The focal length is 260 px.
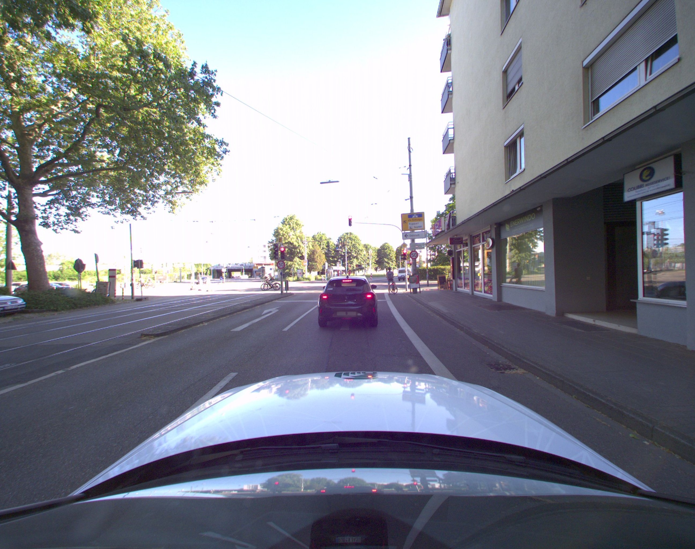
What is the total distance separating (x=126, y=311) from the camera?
11.7 m

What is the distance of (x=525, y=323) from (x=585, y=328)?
110 cm

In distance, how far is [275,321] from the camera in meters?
8.31

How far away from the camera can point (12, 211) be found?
53.7 feet

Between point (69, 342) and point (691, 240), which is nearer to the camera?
point (691, 240)

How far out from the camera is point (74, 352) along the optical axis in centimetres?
525

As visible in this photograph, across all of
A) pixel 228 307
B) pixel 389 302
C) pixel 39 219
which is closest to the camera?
pixel 228 307

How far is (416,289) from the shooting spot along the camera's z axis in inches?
839

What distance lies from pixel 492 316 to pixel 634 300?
2.94 metres

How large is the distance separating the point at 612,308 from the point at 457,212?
31.3ft

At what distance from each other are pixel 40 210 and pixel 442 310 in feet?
85.5

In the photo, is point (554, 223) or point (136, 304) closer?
point (554, 223)

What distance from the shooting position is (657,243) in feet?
15.2

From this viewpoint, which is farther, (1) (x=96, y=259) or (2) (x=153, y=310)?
(1) (x=96, y=259)

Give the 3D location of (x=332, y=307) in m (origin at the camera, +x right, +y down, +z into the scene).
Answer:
(-0.54, 0.93, 7.06)

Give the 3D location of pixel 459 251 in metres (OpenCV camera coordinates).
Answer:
(6.91, -1.39, 16.70)

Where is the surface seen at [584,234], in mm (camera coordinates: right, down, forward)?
(6226, -1004, 6960)

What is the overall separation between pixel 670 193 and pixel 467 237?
10.1 meters

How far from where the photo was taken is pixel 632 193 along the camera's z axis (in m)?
4.80

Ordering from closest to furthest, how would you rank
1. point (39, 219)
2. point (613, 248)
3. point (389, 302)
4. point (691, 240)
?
point (691, 240), point (613, 248), point (389, 302), point (39, 219)

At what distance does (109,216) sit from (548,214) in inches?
1081

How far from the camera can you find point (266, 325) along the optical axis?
301 inches

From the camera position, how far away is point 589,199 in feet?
22.8
